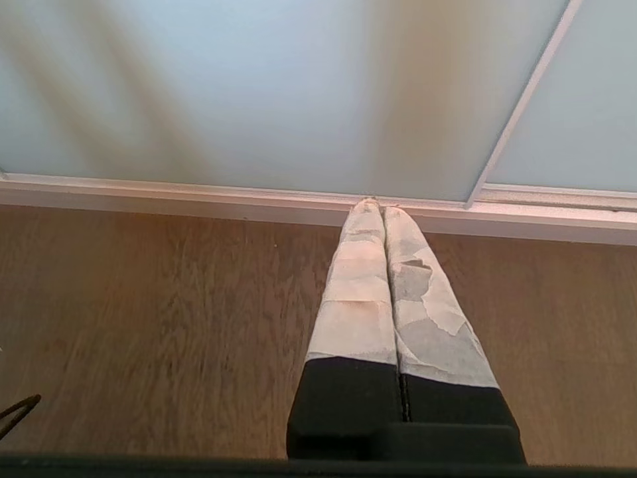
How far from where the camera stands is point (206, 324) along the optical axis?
0.744 m

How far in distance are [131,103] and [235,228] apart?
0.301 metres

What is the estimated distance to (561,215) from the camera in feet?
2.385

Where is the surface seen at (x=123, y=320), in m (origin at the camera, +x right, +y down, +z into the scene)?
(-0.334, 0.140, 0.751)

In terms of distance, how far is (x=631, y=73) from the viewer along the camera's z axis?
451mm

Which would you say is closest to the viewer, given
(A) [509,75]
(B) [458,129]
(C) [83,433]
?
(A) [509,75]

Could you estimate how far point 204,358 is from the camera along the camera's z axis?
72.0 centimetres

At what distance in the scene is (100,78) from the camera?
0.548 m

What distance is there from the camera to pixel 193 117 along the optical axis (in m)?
0.600

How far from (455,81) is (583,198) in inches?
14.47

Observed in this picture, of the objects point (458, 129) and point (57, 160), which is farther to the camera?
point (57, 160)

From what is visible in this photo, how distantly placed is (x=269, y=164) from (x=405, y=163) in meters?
0.216

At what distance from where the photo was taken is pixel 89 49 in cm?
50.9

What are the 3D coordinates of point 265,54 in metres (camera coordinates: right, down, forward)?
(-0.060, -0.211, 0.490)

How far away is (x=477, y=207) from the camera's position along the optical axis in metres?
0.735

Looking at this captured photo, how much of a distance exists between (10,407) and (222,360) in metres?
0.335

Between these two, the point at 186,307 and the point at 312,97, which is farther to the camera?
the point at 186,307

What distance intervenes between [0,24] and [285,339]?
1.832 feet

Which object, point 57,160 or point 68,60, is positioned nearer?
point 68,60

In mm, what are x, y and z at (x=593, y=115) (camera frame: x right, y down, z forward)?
(343, -154, 510)

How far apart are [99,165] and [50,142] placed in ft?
0.246

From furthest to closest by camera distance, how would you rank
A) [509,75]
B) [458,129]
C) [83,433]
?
1. [83,433]
2. [458,129]
3. [509,75]

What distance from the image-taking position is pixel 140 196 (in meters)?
0.789
